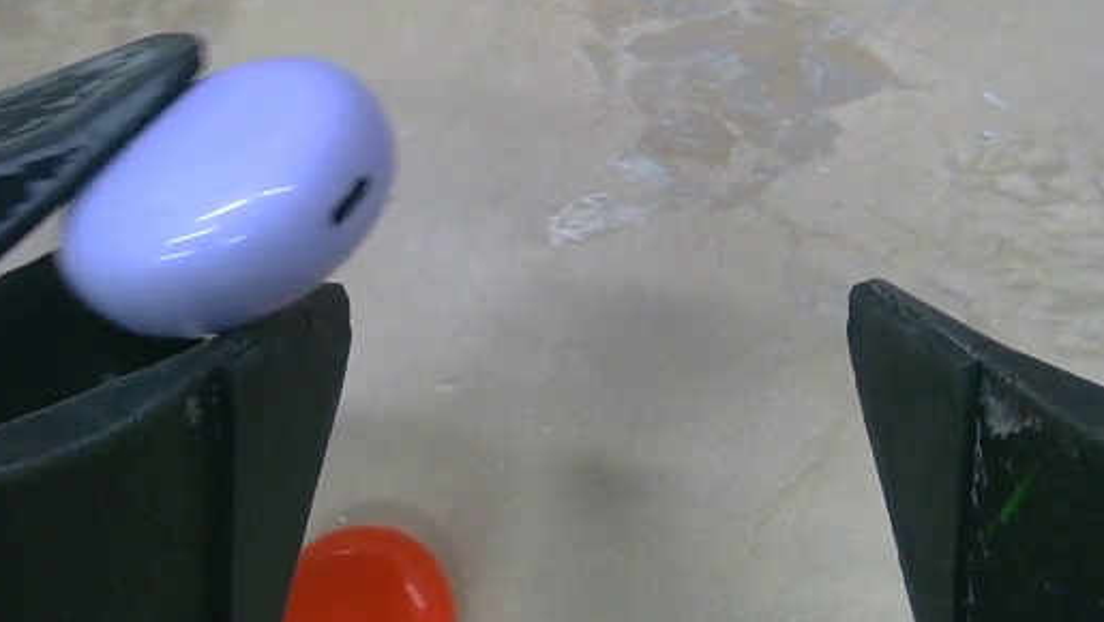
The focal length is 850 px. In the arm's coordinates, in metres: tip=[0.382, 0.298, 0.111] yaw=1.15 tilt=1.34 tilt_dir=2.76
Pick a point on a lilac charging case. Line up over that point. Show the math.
Lilac charging case: at (254, 187)
Spot straight below the gripper: (651, 410)
Gap right in the image ≈ -0.038 m
Gap up in the image ≈ 0.000 m
Image right, in the arm's axes = (cos(yaw), sin(yaw)) = (cos(1.15), sin(1.15)) = (0.408, 0.913)
Image up, in the arm's axes = (-sin(yaw), cos(yaw)) = (-0.913, 0.408)
Move = gap right × image right + gap up × image up = -0.038 × (0.408, 0.913) + 0.000 × (-0.913, 0.408) = (-0.016, -0.035) m
New position = tip + move = (0.382, 0.298) + (-0.016, -0.035) = (0.366, 0.263) m
Length of the move = √((-0.016)² + (-0.035)²) = 0.038 m
Lined up before the move (within 0.02 m)? 0.038 ≥ 0.02, so no
